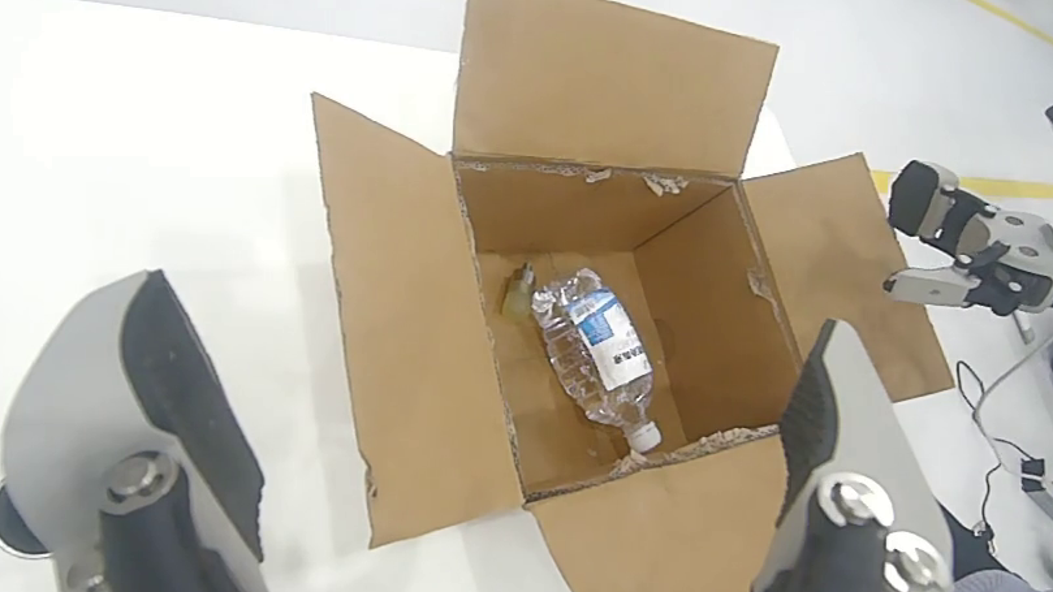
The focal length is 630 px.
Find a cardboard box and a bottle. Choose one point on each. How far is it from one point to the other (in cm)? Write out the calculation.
Cardboard box: pixel (601, 122), depth ~ 47.3 cm
Bottle: pixel (596, 351), depth ~ 56.6 cm
Offset across the image ~ 18.2 cm
Depth offset = 56.6 - 47.3 = 9.3 cm
Total distance = sqrt(offset across the image**2 + depth offset**2) = sqrt(18.2**2 + 9.3**2) = 20.4 cm
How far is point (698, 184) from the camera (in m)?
0.563
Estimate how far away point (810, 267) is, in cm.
56.0
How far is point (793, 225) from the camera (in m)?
0.572
